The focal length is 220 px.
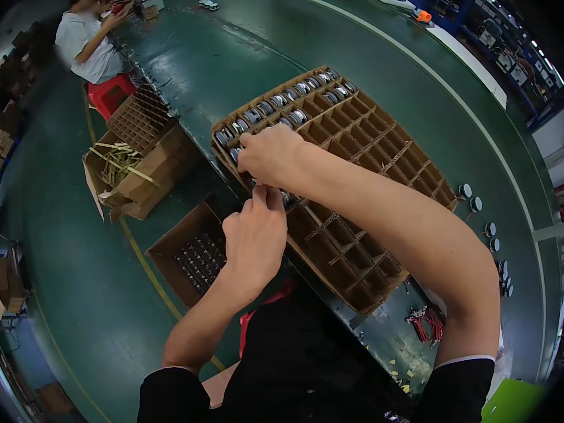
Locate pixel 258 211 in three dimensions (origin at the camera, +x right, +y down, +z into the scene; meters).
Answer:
(-0.031, 0.000, 0.283)

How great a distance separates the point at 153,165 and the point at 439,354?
3.603 ft

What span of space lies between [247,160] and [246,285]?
0.157m

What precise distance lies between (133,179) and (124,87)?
2.500 ft

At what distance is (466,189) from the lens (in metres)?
0.466

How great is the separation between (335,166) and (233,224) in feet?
0.492

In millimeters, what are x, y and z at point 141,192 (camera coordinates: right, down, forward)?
(-663, -92, 867)

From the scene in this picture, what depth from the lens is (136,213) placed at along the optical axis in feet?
3.281

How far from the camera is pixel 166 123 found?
0.797m

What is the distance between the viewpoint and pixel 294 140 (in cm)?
22.7

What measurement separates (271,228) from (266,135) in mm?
119

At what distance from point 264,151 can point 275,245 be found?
0.117 metres

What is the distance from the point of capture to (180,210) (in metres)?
1.155

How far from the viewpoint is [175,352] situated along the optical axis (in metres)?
0.253

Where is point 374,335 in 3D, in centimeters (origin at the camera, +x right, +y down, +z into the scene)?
(20.7, 27.0, 38.8)

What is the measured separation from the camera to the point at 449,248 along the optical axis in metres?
0.149

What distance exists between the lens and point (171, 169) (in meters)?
0.956

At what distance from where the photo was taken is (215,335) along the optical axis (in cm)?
25.6
